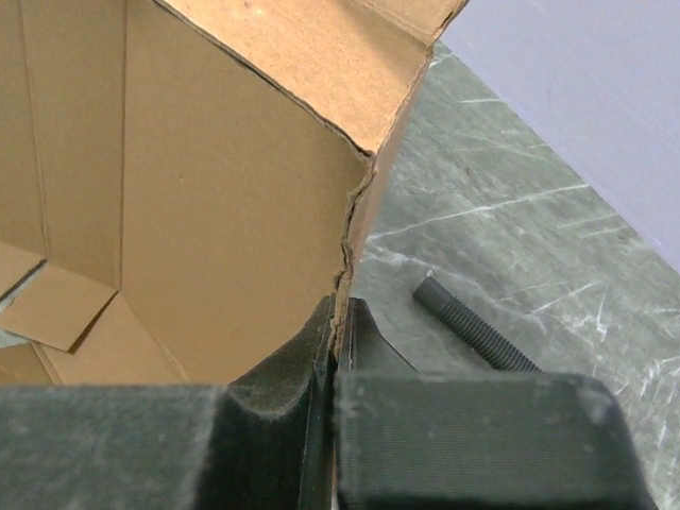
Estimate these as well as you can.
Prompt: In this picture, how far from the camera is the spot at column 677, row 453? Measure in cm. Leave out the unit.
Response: 37.6

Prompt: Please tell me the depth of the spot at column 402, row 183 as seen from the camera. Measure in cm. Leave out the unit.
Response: 46.1

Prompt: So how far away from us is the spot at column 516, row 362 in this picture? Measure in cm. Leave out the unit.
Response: 36.2

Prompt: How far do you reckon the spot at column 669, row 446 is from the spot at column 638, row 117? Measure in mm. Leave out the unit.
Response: 317

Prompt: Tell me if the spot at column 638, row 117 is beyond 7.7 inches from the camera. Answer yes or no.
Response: yes

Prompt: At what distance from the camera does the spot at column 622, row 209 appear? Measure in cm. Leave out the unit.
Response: 50.7

